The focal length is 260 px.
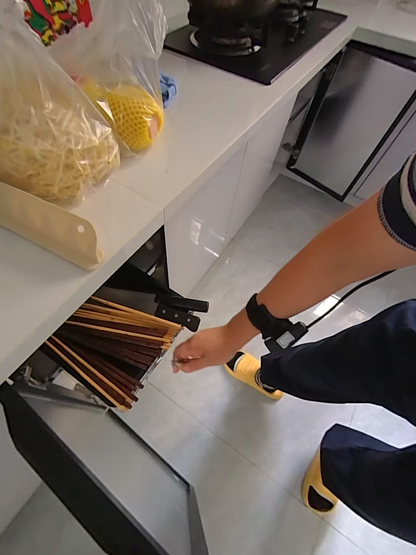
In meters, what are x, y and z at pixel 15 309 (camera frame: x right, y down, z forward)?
(-0.280, 0.043, 0.378)

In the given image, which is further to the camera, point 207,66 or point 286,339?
point 207,66

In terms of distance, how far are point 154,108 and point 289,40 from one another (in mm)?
706

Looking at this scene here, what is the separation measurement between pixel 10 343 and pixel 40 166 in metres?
0.26

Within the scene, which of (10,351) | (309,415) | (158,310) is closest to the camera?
(10,351)

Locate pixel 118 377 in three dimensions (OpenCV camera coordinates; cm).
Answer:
(-17.2, 18.7, 51.1)

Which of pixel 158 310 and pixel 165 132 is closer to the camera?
pixel 158 310

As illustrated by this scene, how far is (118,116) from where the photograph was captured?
44.4 cm

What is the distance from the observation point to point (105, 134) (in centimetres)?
41.0

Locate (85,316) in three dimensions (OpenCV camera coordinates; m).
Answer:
(-0.269, 0.081, 0.578)

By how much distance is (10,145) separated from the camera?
342mm

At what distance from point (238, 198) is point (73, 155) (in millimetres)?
1486

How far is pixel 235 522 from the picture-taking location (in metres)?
0.90

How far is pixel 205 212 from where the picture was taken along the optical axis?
1770mm

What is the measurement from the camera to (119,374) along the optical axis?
1.686 feet

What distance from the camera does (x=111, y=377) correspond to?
0.51 meters

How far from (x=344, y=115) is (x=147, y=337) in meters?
1.94

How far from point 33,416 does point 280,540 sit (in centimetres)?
97.9

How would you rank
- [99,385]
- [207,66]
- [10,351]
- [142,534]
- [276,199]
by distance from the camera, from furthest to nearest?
[276,199] > [207,66] > [99,385] > [10,351] > [142,534]

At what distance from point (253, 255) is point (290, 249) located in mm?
218

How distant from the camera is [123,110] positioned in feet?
1.45

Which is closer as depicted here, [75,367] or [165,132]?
[75,367]

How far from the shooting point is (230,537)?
0.88 metres
